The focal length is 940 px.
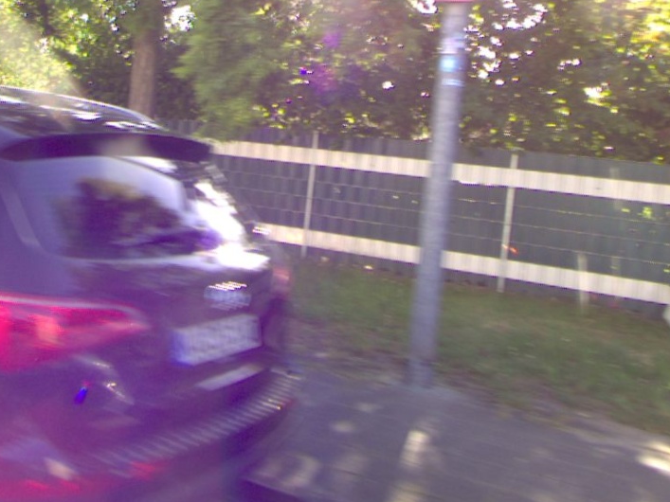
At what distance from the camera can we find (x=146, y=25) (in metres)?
9.41

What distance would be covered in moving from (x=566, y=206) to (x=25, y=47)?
7.92 meters

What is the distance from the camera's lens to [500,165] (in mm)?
10913

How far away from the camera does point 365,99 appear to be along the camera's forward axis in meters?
12.4

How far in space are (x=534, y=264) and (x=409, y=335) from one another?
13.1ft

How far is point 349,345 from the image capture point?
22.4 ft

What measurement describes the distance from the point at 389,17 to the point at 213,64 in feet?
5.35

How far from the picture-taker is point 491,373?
6310 mm

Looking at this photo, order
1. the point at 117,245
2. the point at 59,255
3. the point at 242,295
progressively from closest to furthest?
the point at 59,255
the point at 117,245
the point at 242,295

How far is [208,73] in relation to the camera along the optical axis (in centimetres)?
646

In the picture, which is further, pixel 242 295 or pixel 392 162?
pixel 392 162

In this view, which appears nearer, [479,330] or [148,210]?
[148,210]

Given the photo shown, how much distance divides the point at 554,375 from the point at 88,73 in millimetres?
9245

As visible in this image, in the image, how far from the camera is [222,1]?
6.38 m

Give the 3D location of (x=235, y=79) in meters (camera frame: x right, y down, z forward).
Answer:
(-0.69, -1.15, 6.43)

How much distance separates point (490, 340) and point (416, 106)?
458 cm

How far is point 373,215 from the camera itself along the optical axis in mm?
11626

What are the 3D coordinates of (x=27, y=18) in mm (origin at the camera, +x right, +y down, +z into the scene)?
(-4123, -2999, 12058)

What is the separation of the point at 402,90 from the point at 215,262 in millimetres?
9015

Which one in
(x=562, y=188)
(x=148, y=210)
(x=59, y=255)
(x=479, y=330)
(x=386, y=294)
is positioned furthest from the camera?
(x=562, y=188)

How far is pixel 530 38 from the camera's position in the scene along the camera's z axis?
1136cm

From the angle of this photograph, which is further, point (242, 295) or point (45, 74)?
point (45, 74)

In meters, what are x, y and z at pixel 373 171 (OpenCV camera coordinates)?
(0.47, -0.94, 11.57)
